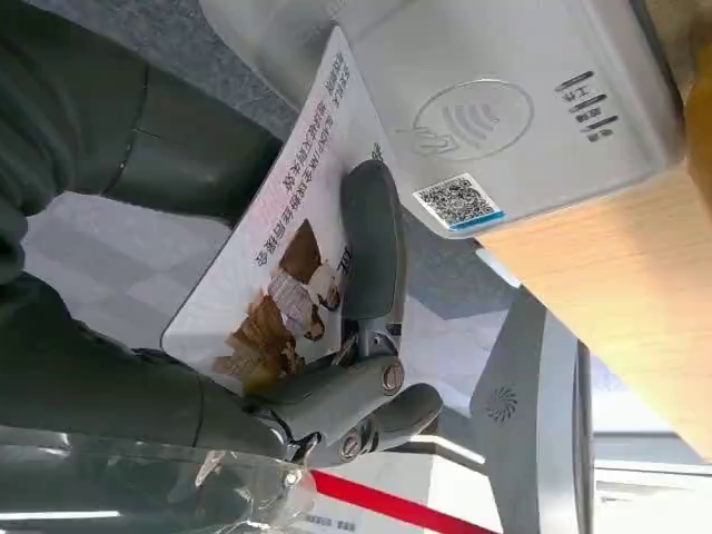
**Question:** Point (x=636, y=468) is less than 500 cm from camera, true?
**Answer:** yep

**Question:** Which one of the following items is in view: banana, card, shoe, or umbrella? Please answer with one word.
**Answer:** Card

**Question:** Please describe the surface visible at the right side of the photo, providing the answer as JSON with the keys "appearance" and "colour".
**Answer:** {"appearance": "wood grain", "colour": "light tan"}

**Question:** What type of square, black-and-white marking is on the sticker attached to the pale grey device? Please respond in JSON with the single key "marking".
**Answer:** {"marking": "QR code"}

